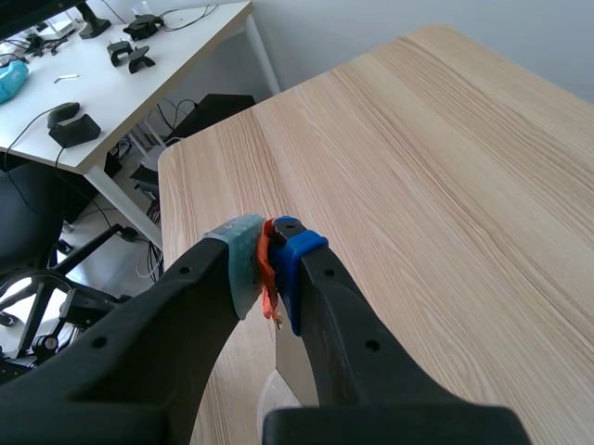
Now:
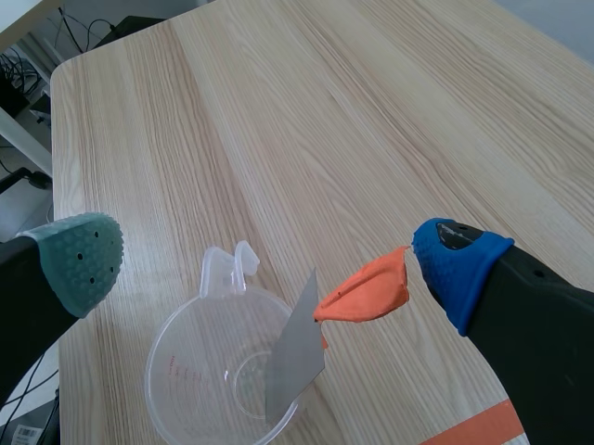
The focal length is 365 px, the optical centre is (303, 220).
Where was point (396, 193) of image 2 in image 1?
[457, 262]
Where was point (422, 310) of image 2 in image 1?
[487, 372]
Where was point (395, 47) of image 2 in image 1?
[450, 125]
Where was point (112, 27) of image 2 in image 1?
[196, 104]
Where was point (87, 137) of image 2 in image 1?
[189, 212]
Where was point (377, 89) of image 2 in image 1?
[435, 165]
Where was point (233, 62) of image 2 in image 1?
[306, 144]
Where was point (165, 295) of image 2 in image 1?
[258, 350]
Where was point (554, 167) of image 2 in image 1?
out of view
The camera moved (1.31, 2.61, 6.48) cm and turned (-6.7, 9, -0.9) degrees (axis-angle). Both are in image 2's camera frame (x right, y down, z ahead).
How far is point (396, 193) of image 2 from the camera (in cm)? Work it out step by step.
Same point in image 1: (457, 262)
Lens distortion: small
With the camera's turn undone = (457, 262) rotated by (6.7, -9, 0.9) degrees = (392, 220)
Disparity in y = 220 - 193 = 27 px
Pixels from centre = 220 - 220 = 0 px
Depth = (focal length * move down - pixels from centre * move ahead) / disparity = (365 * 2.61 - 0 * 6.48) / 27 = (952.65 - 0) / 27 = 952.65 / 27 = 35.3 cm
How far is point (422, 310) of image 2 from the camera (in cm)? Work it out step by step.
Same point in image 1: (487, 372)
Lens distortion: small
With the camera's turn undone = (487, 372) rotated by (6.7, -9, 0.9) degrees = (413, 319)
Disparity in x = 413 - 422 = -9 px, too small to triangulate
Depth: about 28.6 cm
